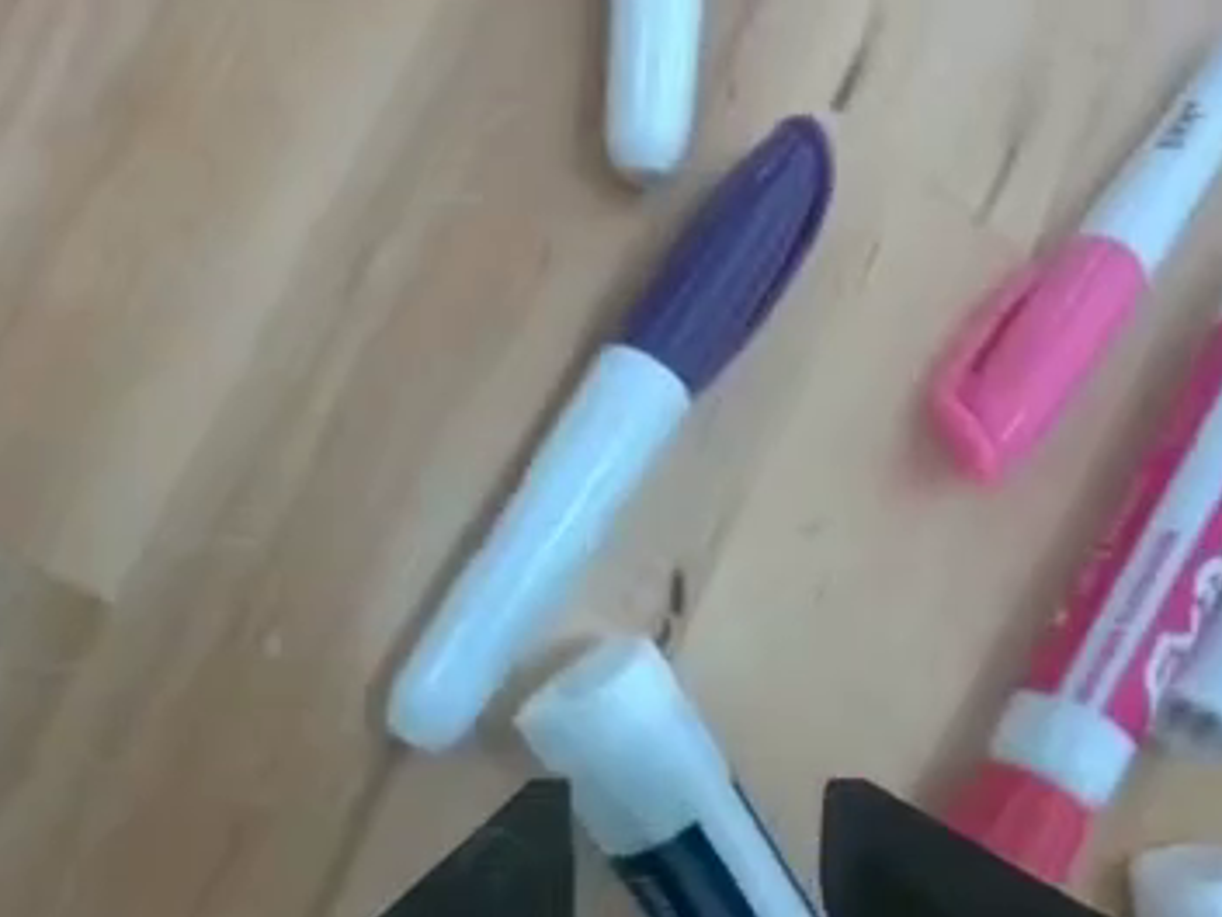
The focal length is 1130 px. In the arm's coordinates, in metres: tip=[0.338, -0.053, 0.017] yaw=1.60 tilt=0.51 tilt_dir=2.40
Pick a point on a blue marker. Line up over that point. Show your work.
Blue marker: pixel (612, 727)
Going straight down, the gripper lands at: (642, 793)
Error right in the image ≈ -0.003 m
Error up in the image ≈ 0.007 m
Image right, in the arm's axes = (cos(yaw), sin(yaw)) = (cos(1.60), sin(1.60)) = (-0.029, 1.000)
Image up, in the arm's axes = (-sin(yaw), cos(yaw)) = (-1.000, -0.029)
Move = error right · image right + error up · image up = -0.003 · (-0.029, 1.000) + 0.007 · (-1.000, -0.029) = (-0.007, -0.003) m
Target = tip + move = (0.338, -0.053) + (-0.007, -0.003) = (0.331, -0.056) m
Length of the move = √((-0.007)² + (-0.003)²) = 0.008 m
Lined up before moving (within 0.02 m)? 0.008 < 0.02, so yes
